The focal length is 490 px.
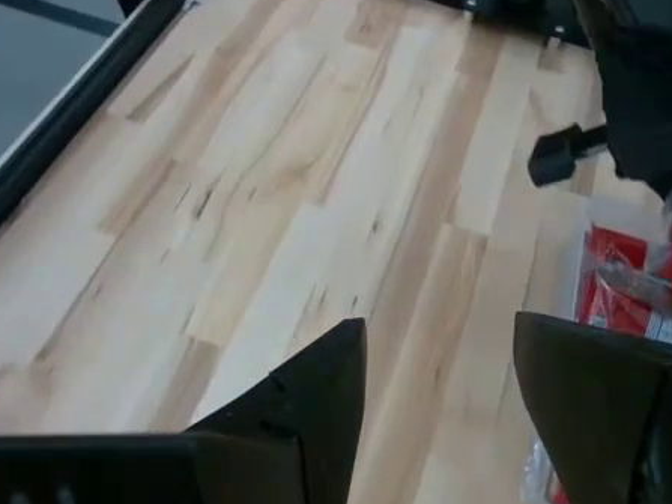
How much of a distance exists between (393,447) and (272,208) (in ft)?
0.78

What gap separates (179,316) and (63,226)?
0.464 ft

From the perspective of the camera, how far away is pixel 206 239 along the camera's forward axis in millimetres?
454

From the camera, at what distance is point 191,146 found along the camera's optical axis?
1.644 feet

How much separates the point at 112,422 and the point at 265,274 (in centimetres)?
16.0

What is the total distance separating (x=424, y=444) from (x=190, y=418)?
0.18 metres

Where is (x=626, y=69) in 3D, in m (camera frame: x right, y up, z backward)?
(0.165, 0.104, -0.258)

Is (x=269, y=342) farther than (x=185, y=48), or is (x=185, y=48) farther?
(x=185, y=48)

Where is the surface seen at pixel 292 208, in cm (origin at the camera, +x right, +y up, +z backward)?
(-4.0, 4.1, -46.7)

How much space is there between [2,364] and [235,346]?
176 millimetres

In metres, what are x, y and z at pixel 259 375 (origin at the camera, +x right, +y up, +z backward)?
(-0.060, -0.099, -0.398)

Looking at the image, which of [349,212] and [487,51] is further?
[487,51]

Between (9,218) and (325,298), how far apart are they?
290 millimetres

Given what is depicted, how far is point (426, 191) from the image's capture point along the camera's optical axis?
47.3cm

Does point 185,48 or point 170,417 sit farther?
point 185,48

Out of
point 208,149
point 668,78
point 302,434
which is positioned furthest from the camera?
point 208,149

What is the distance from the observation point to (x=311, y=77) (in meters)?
0.54

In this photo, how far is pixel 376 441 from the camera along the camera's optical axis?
0.38 m

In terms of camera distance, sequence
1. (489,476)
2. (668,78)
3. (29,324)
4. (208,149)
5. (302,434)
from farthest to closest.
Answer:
(208,149)
(29,324)
(489,476)
(668,78)
(302,434)

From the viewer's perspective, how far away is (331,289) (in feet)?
1.41

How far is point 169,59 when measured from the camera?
0.56m

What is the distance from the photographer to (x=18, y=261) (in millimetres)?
446

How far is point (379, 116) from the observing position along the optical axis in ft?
1.70
